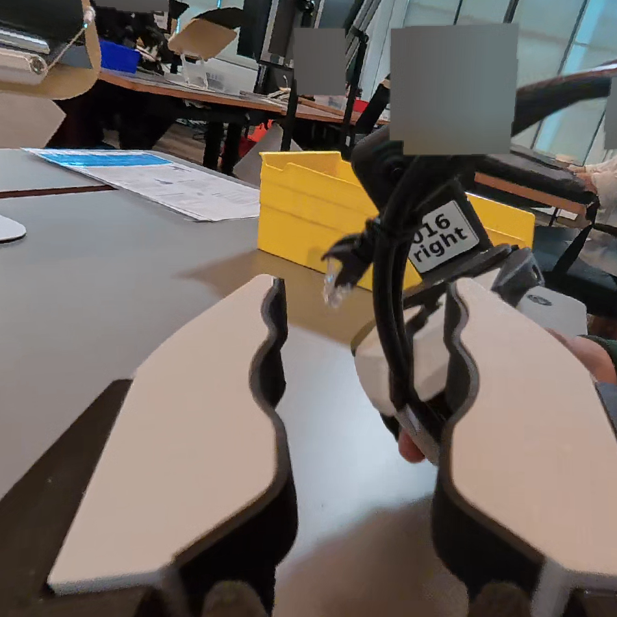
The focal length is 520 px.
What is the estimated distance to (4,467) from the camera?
243mm

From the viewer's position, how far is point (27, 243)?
47.1 centimetres

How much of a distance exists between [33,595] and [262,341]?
0.172 feet

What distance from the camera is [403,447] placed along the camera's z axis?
0.224m

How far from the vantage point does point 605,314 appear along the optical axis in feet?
6.574

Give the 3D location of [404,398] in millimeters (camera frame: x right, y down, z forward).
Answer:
(32, 29, 162)

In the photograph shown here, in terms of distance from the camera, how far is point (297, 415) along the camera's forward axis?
31.8 centimetres

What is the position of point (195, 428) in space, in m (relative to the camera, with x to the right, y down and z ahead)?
(-0.017, 0.019, 0.085)

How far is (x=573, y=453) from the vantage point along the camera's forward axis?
0.238 ft

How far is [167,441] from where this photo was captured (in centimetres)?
8.3

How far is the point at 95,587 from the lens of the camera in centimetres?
6.5

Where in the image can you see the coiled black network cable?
[389, 302]
